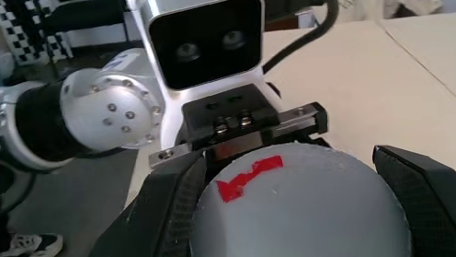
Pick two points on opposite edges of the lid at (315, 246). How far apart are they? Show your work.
True span ≈ 4.6 cm
Edges: (190, 246), (411, 246)
Apparent span = 411 - 190 = 221 px
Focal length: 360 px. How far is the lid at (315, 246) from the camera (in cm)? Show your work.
Depth = focal length × true span / apparent span = 360 × 4.6 / 221 = 7.5 cm
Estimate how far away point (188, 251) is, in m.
0.078
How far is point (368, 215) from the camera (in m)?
0.078
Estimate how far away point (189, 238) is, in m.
0.080
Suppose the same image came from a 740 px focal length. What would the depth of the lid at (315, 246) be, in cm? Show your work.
Depth = focal length × true span / apparent span = 740 × 4.6 / 221 = 15.4 cm
